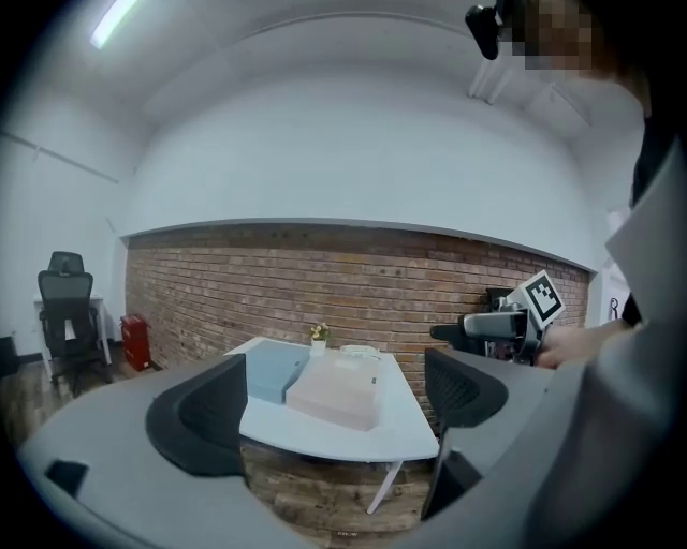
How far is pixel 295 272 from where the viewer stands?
2.937 ft

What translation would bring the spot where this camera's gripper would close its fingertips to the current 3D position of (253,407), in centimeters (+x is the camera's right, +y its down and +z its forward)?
(-25.1, 32.8, 24.2)

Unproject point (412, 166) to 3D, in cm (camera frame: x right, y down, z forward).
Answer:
(39.0, -57.5, 72.3)

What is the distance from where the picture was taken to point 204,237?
3.195 ft

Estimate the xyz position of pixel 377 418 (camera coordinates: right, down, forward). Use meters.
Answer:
(0.106, 0.404, 0.358)

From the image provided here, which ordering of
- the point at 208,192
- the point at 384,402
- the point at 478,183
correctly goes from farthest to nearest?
the point at 208,192 → the point at 478,183 → the point at 384,402

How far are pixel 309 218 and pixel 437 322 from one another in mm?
887

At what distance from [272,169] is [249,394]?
3.452ft

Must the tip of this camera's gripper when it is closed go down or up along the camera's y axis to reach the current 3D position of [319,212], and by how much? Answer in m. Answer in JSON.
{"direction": "up", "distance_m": 0.354}

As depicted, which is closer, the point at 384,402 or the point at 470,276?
the point at 384,402

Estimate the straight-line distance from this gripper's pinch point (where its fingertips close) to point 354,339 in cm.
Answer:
79.8

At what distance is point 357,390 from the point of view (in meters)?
0.424

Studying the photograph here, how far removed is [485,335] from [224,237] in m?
1.280

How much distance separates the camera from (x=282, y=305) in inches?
35.10

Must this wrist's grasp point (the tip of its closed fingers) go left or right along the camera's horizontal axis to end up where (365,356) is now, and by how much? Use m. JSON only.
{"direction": "right", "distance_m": 0.116}

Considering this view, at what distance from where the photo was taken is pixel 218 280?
3.089 feet

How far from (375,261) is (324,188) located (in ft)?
1.516

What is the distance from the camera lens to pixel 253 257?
3.034 ft

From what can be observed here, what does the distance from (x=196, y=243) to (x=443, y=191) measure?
1.650 m

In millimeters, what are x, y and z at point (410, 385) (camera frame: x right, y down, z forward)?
(421, 657, 803)

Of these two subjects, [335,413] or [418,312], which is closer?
[335,413]

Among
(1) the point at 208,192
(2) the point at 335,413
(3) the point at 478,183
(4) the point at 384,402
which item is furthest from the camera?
(1) the point at 208,192

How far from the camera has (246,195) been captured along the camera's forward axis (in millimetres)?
797

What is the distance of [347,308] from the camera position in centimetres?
85.9

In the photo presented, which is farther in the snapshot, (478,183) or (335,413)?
(478,183)

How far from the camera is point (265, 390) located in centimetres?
39.3

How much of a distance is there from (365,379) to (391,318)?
41.4 cm
